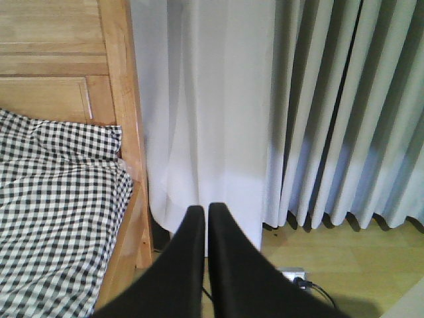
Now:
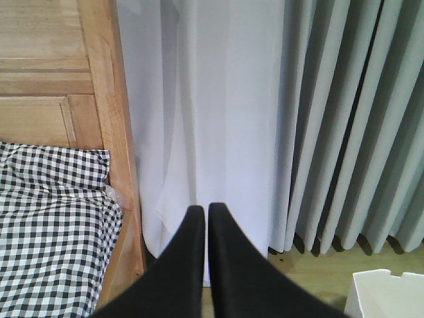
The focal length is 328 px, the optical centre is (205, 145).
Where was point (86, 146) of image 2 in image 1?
[101, 122]
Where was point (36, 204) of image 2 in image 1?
[60, 168]
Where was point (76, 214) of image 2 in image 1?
[94, 176]
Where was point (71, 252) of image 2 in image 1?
[91, 206]
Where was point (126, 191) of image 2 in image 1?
[136, 164]
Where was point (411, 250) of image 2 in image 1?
[396, 226]
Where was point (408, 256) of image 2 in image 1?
[393, 232]
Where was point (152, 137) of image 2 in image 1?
[159, 117]
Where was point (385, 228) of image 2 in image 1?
[370, 207]
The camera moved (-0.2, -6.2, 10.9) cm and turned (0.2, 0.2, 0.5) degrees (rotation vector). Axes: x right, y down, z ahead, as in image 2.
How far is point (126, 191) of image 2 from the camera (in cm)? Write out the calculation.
Same point in image 1: (136, 164)
Lens distortion: small
Corrected for the turn = (136, 164) rotated by (-0.2, -0.2, -0.5) degrees = (135, 166)
Disparity in y = 166 - 191 = -25 px
Pixels from centre = 166 - 145 = 21 px
Depth = (focal length × move down - pixels from centre × move ahead) / disparity = (328 × (-6.2) - 21 × 10.9) / (-25) = (-2033.6 - 228.9) / (-25) = -2262.5 / (-25) = 90.5 cm
